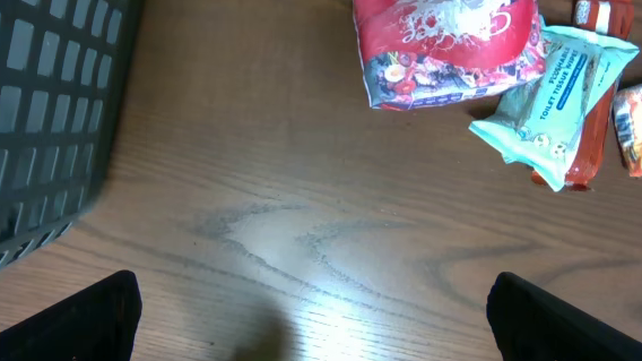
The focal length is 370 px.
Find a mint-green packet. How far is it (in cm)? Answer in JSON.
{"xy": [532, 128], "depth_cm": 28.0}
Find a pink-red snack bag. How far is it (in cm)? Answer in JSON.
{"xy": [448, 16], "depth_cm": 26.2}
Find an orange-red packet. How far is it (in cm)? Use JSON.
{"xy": [604, 8], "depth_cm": 29.8}
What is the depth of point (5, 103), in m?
0.199
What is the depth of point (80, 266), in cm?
35.6
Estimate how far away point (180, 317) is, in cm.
35.4
